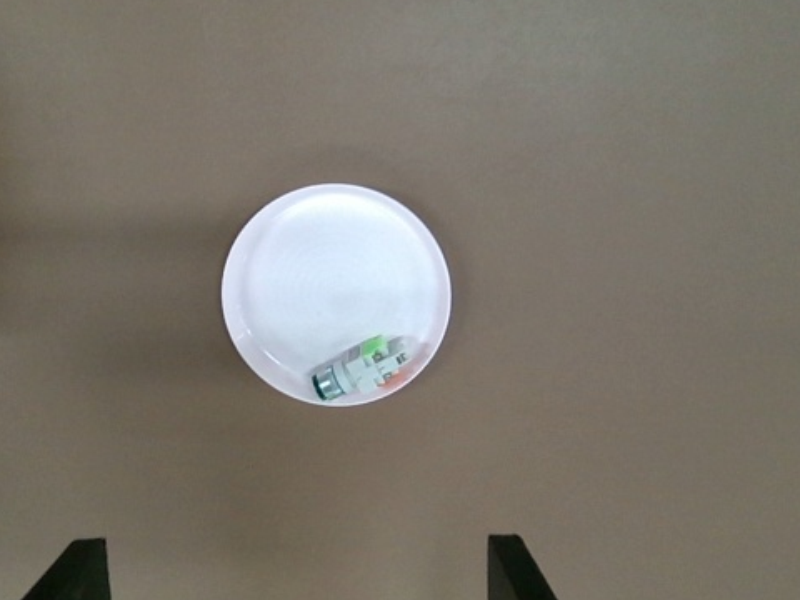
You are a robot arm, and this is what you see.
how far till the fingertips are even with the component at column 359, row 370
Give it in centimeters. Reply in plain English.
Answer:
The fingertips would draw level with the component at column 359, row 370 after a forward move of 35.7 cm.
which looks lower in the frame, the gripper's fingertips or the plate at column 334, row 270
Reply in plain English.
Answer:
The gripper's fingertips are lower in the frame.
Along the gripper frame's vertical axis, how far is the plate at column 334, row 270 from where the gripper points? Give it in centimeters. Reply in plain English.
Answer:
In gripper coordinates, the vertical correction needed to align with the plate at column 334, row 270 is 5.3 cm up.
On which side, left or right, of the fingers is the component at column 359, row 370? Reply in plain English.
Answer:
The lateral correction needed for the component at column 359, row 370 is to the right.
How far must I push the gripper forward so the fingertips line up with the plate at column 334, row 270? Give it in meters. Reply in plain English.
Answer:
The gripper's remaining advance to be level with the plate at column 334, row 270 is 0.373 m.
